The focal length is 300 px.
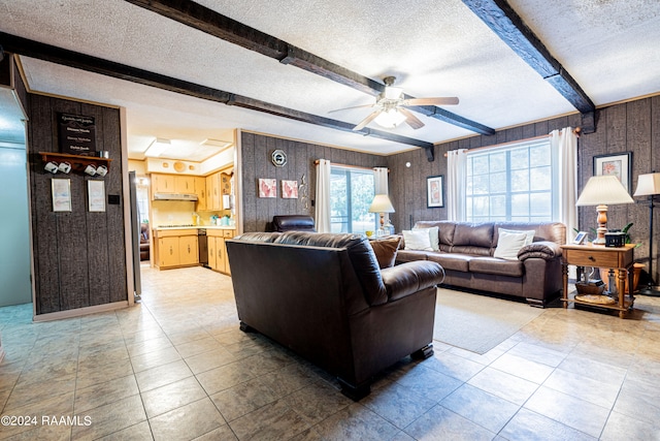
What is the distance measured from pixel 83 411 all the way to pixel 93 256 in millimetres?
2477

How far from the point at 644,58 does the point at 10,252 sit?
750 centimetres

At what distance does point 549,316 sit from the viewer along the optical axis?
3.09 meters

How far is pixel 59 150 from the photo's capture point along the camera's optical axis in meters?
3.39

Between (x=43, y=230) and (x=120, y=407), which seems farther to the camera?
(x=43, y=230)

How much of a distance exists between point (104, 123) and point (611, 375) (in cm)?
538

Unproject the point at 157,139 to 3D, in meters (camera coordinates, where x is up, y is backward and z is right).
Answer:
(1.46, -5.41, -3.13)

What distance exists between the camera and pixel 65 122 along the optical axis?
341 centimetres

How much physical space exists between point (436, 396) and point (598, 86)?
412cm

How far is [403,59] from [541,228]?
9.97ft

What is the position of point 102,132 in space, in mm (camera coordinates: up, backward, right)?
(1077, -3674, -2793)

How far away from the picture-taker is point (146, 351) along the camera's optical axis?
8.11ft

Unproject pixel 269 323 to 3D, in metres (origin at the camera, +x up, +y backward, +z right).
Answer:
(-0.84, -2.43, -0.49)

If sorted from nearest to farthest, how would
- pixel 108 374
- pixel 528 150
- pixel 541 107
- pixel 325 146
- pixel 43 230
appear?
1. pixel 108 374
2. pixel 43 230
3. pixel 541 107
4. pixel 528 150
5. pixel 325 146

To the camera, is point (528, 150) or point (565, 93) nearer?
point (565, 93)

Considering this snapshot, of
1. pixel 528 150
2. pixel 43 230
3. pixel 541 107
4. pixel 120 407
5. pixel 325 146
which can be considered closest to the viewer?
pixel 120 407

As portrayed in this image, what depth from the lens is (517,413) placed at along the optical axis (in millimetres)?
1593

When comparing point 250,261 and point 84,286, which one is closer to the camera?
point 250,261

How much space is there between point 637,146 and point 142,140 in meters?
7.74

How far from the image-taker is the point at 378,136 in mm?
5363

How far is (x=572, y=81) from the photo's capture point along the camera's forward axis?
334cm

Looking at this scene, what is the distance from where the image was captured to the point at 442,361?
219 cm

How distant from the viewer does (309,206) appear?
5945mm
